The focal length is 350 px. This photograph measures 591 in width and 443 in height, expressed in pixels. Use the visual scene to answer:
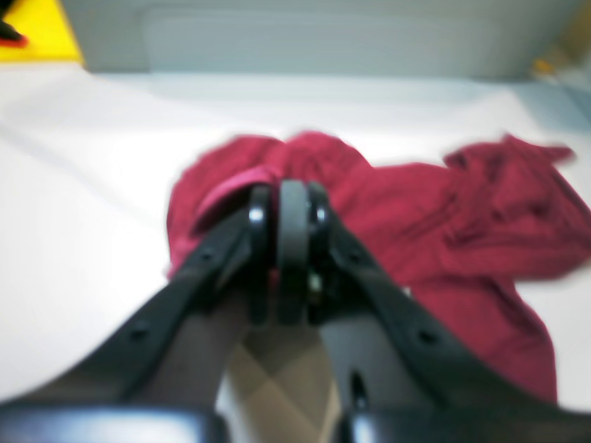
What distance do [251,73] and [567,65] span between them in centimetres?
62.1

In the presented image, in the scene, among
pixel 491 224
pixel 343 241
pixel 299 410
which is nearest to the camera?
pixel 343 241

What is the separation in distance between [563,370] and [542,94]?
1.647 feet

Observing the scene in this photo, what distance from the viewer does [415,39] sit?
0.57m

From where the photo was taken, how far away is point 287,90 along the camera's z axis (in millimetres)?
583

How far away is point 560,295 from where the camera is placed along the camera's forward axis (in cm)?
39.7

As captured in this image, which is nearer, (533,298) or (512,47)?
(533,298)

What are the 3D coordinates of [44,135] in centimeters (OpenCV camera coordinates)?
(-36.6, -12.6, 48.6)

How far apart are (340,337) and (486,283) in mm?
358

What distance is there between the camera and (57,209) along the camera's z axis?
41.2cm

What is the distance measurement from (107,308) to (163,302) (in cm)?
33.3

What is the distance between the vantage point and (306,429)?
300mm

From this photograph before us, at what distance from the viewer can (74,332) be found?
331mm

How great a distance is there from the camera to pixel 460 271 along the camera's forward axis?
38.1cm

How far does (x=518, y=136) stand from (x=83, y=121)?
2.195ft

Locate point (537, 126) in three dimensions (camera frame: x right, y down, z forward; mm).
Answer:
(393, -155, 576)

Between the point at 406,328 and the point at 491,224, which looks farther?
the point at 491,224

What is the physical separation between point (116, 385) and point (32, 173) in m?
0.52

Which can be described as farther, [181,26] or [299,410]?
[181,26]

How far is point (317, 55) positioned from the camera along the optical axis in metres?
0.58

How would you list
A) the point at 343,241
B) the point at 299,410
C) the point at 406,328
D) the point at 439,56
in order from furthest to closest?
the point at 439,56
the point at 299,410
the point at 343,241
the point at 406,328

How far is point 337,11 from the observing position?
1.715ft

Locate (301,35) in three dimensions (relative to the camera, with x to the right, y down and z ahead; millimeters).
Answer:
(8, -293, 548)
